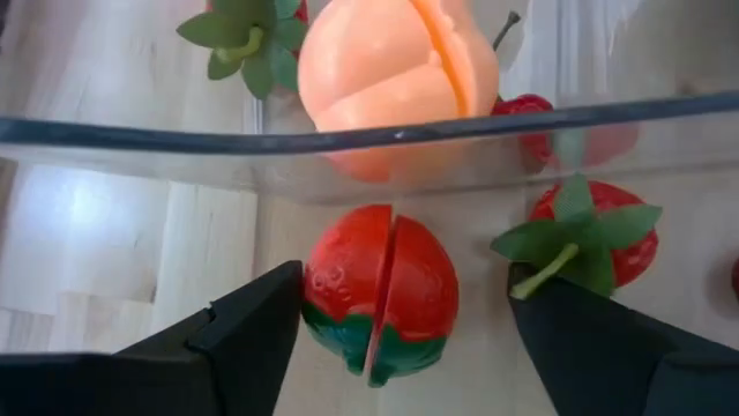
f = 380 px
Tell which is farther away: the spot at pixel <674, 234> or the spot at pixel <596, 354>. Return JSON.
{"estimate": "spot at pixel <674, 234>"}

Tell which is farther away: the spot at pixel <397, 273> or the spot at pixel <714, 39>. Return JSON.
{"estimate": "spot at pixel <714, 39>"}

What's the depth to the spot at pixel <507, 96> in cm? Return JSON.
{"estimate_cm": 12.9}

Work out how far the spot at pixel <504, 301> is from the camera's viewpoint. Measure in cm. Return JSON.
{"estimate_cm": 12.2}

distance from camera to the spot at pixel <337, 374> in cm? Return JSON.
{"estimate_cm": 12.8}

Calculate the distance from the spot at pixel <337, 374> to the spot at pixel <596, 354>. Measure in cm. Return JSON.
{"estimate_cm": 8.4}

